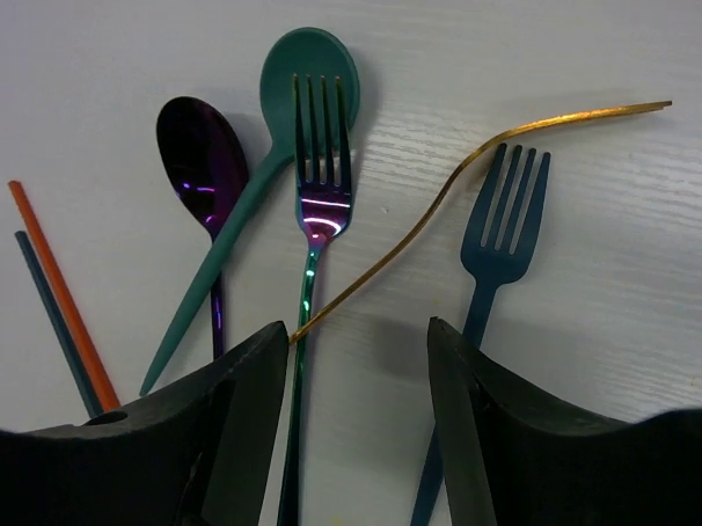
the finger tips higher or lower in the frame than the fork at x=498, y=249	Lower
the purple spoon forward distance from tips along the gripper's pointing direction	7 centimetres
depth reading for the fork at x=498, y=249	16 centimetres
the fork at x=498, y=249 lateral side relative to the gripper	Right
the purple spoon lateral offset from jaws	6 centimetres left
